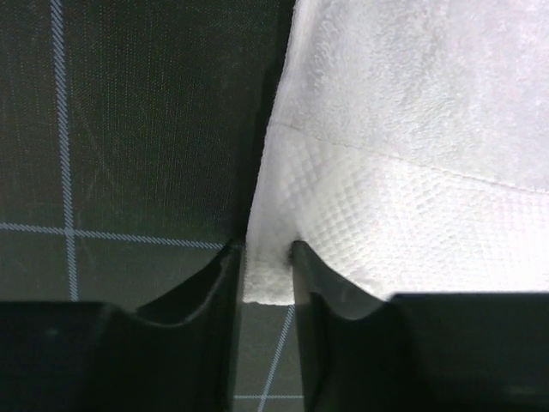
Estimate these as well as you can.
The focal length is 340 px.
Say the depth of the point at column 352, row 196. 139 mm.
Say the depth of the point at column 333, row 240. 147 mm.
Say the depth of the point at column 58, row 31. 106 mm.
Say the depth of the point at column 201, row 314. 68 mm.
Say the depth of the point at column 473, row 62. 118 mm.
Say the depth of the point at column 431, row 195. 143 mm.
